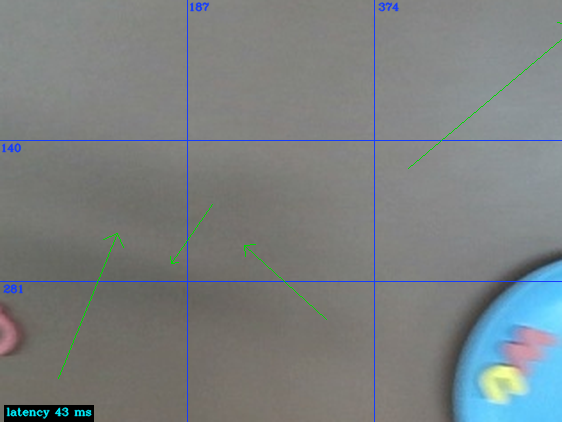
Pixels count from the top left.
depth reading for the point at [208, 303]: 48 centimetres
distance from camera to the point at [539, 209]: 45 centimetres
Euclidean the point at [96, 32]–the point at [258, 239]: 17 centimetres
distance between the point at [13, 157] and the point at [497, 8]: 34 centimetres
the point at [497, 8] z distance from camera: 44 centimetres
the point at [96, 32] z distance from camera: 48 centimetres
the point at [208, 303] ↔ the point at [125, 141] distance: 12 centimetres
